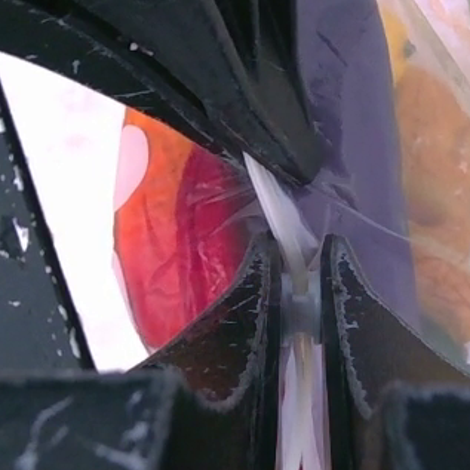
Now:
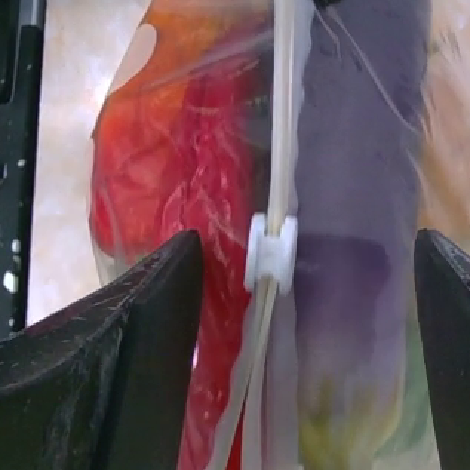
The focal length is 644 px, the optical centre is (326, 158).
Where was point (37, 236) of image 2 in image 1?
[6, 77]
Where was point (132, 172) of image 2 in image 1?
moved
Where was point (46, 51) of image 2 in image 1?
out of view
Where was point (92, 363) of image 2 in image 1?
on the gripper
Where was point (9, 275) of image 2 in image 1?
out of view
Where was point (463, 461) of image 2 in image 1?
on the gripper
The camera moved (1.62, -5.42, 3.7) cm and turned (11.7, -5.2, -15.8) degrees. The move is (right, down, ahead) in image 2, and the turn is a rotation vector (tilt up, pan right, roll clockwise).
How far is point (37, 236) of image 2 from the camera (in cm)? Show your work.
Match in image 1: (6, 77)
Lens distortion: small
Without the rotation = (6, 77) rotated by (-11.7, 5.2, 15.8) degrees = (94, 136)
Shift in y = 136 - 236 = -100 px
Pixels from centre = 136 - 158 = -22 px
Depth = (focal length × move down - pixels from centre × move ahead) / shift = (644 × (-5.42) - (-22) × 3.7) / (-100) = (-3490.48 - (-81.4)) / (-100) = -3409.08 / (-100) = 34.1 cm
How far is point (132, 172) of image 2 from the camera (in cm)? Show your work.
Match in image 1: it moved, so can't triangulate
Depth ≈ 17.6 cm
